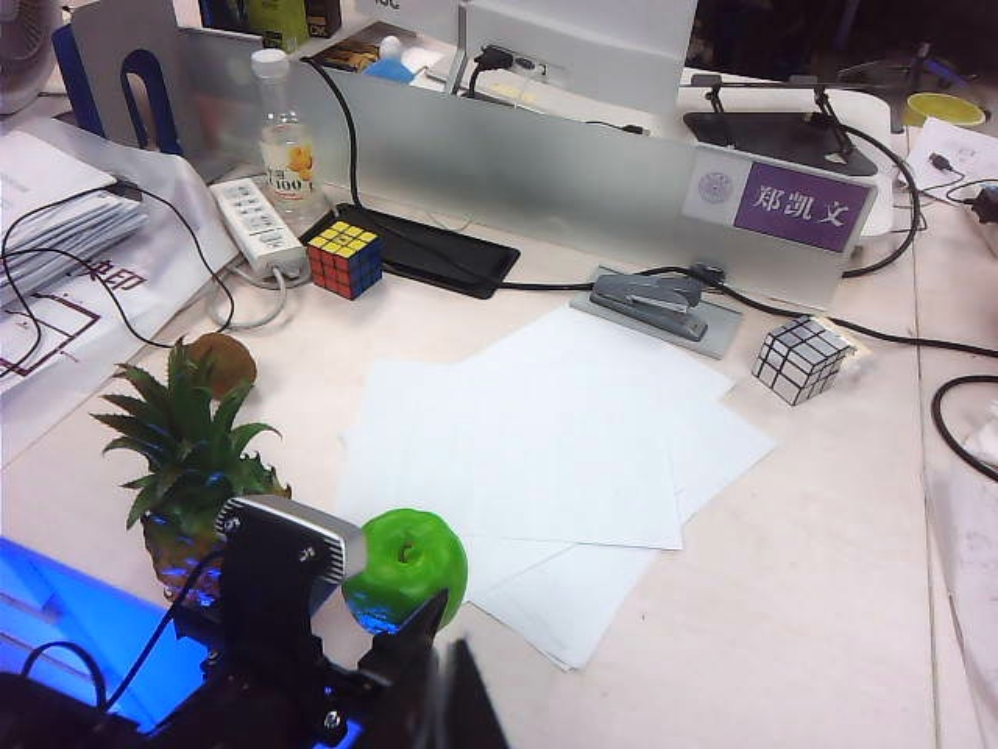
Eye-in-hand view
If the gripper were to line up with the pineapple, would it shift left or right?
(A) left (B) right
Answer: A
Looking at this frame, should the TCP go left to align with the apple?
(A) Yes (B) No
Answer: A
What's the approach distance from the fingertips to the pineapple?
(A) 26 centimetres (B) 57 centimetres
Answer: A
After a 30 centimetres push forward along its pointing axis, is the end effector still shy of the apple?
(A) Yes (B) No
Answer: B
